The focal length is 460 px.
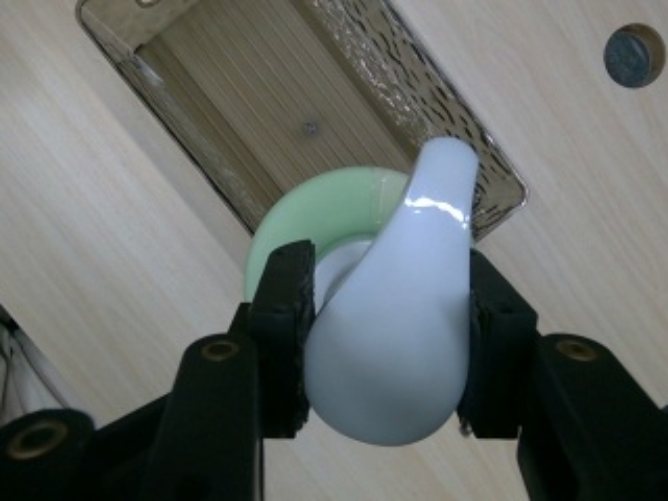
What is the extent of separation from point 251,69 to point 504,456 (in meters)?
0.37

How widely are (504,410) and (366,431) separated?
0.084ft

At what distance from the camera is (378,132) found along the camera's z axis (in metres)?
0.35

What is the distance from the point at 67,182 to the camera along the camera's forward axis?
1.139 feet

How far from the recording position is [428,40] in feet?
1.14

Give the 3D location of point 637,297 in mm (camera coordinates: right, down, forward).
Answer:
(247, 38, 367)

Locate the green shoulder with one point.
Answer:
(309,216)

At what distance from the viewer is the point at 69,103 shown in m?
0.34

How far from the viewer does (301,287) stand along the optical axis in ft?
0.29

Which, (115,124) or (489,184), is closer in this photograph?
(489,184)

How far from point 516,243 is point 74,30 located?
37.9 cm

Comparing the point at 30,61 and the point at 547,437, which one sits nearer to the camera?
the point at 547,437

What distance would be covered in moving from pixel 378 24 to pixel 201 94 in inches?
5.57

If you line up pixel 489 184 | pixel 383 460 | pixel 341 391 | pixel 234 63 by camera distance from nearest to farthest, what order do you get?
pixel 341 391
pixel 489 184
pixel 234 63
pixel 383 460

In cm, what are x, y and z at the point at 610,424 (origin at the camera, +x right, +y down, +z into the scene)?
(3.3, 2.1, 5.5)

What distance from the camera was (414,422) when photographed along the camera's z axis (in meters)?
0.09

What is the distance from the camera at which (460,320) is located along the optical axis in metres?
0.09

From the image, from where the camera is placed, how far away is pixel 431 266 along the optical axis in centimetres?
9.1
